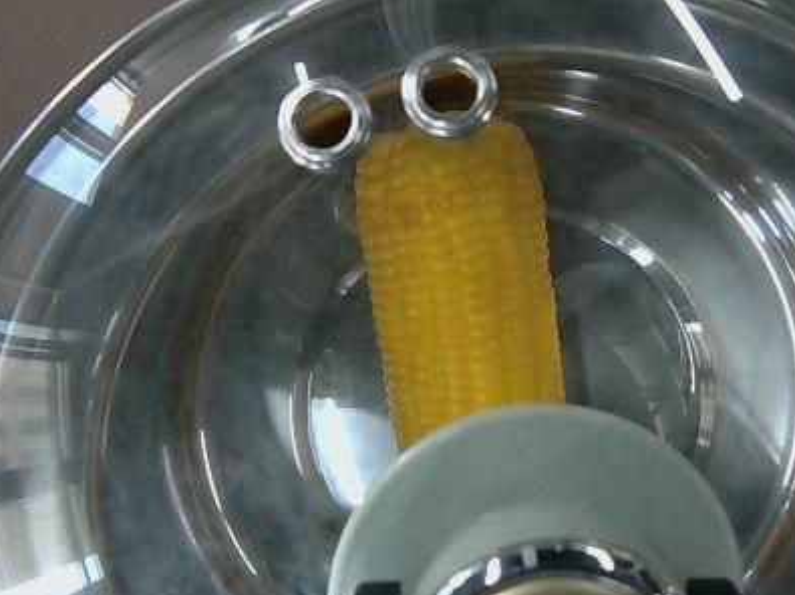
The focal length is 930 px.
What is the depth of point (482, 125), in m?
0.21
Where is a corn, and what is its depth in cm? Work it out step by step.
Position in the image: (449, 208)
Edges: (372, 293), (546, 263)
Size in the image = sqrt((546 - 372)^2 + (293 - 263)^2) = 177 px
Actual size ≈ 4.7 cm
Distance from the camera = focal length * actual size / size in the image = 930 * 4.7 / 177 = 24.7 cm
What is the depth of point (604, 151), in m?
0.27
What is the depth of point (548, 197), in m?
0.29
